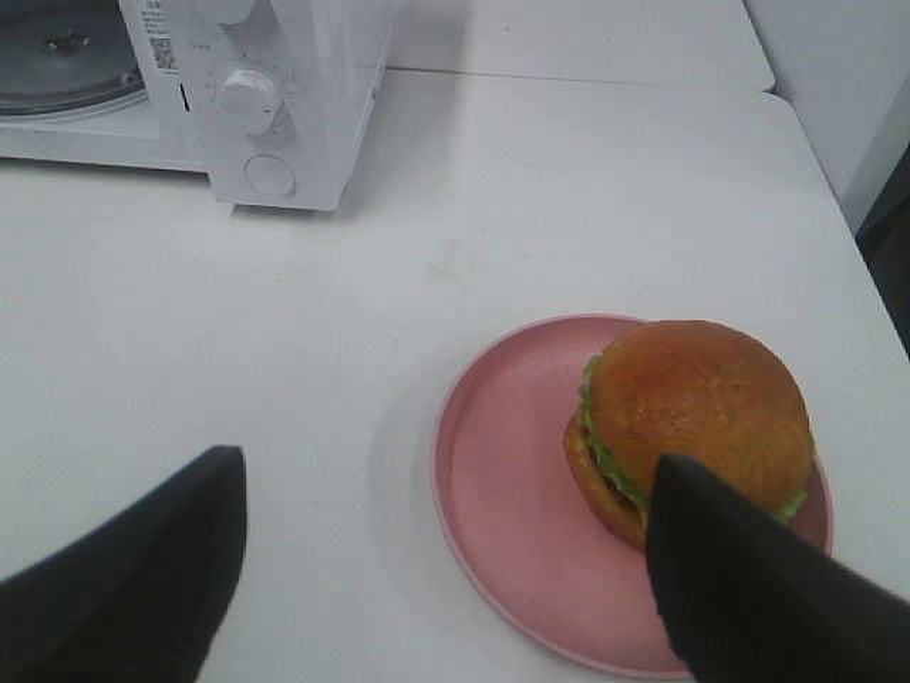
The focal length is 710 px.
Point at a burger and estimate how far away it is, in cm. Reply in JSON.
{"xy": [688, 404], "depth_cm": 30.2}
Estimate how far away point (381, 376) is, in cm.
43.8
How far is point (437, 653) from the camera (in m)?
0.329
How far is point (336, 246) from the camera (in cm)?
52.1
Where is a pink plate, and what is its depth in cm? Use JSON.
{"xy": [506, 470], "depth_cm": 38.4}
